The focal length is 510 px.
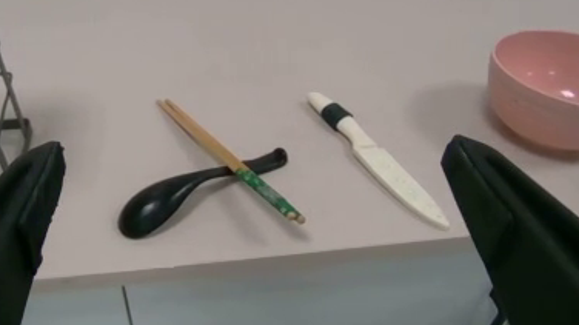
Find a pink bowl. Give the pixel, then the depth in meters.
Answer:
(578,87), 0.562 meters

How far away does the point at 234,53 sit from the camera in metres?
0.63

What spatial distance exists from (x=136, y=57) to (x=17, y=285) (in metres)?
0.56

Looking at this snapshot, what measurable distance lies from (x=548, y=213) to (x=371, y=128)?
0.43 m

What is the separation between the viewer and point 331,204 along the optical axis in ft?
1.43

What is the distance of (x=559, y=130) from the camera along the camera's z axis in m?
0.47

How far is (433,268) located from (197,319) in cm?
20.9

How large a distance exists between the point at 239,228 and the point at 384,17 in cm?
45.7

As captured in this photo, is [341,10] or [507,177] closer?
[507,177]

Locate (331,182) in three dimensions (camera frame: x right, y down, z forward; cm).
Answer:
(3.6, 1.8, 45.7)

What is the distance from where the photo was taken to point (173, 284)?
15.27 inches

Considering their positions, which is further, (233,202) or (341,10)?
(341,10)

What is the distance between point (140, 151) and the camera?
0.47 m

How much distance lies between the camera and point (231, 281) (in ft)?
1.32

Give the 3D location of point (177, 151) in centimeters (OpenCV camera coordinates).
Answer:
(-10.7, -1.0, 47.2)

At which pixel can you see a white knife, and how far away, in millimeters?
(381,160), 471 millimeters

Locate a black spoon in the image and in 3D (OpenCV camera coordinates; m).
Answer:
(187,187), at (-0.083, 0.020, 0.400)

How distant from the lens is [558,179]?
48.7 cm

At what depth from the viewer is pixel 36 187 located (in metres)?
0.10
